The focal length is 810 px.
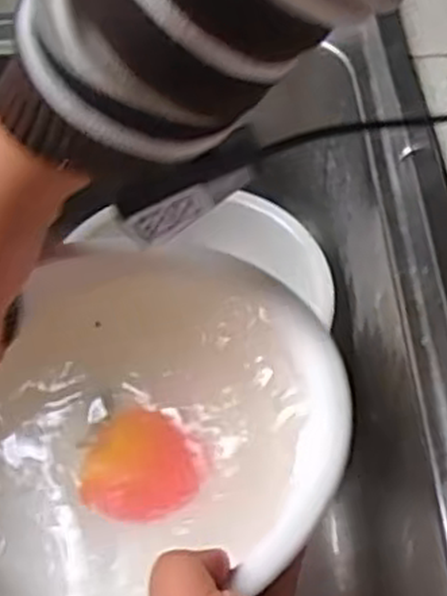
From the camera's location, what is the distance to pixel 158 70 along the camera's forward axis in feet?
0.95

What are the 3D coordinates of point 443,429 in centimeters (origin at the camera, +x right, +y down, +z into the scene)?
(9.9, 5.8, 38.1)

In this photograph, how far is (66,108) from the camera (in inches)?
11.50

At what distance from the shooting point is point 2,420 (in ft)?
1.39

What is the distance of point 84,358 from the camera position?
0.43m

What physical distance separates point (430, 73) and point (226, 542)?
12.54 inches

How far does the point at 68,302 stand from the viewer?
0.44 m

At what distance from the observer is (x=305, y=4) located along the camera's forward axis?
0.27m

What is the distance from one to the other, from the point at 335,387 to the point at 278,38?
0.531ft

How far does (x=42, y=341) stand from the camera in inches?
17.14

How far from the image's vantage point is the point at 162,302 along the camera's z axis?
1.427 ft

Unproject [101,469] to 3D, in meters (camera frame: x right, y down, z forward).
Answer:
(-0.058, 0.080, 0.394)

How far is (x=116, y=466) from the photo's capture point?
0.39 m

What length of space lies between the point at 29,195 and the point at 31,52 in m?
0.07

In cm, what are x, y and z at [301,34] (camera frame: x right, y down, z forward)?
(2.9, -9.8, 29.5)

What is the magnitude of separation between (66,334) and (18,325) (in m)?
0.03
